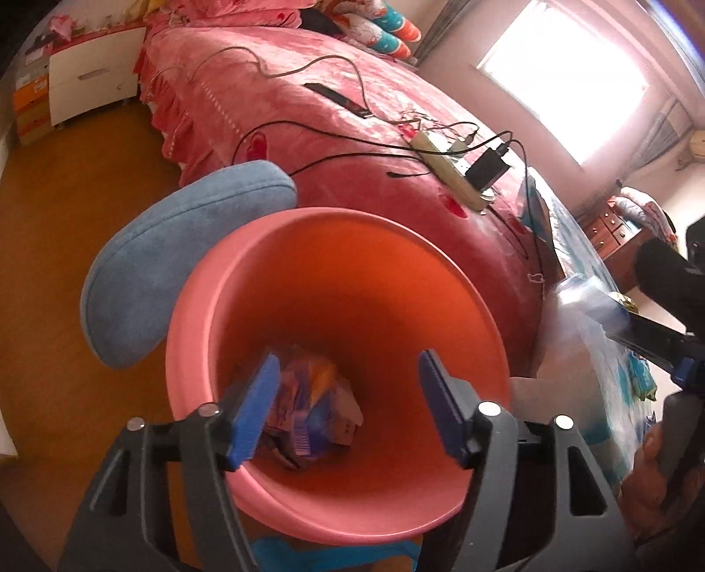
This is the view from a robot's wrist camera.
How far does the spot at pixel x=407, y=509 lie from the point of view of this shot in inches?
Answer: approximately 4.6 inches
Estimate the camera's range to the spot at pixel x=366, y=342. I need it in inches.
Answer: approximately 10.2 inches
How far away does the spot at pixel x=423, y=326 sit from the point where this was shot in inches?
Answer: approximately 9.3 inches
Tell me the distance from the camera to the spot at pixel x=395, y=381. I need it in inches.
Answer: approximately 9.8 inches
what depth is the spot at pixel x=287, y=239 at
I need it in inches.
Answer: approximately 6.4 inches
Less than 50 inches from the camera: is that where the spot at pixel x=372, y=90 is? Return a boolean.
Answer: true
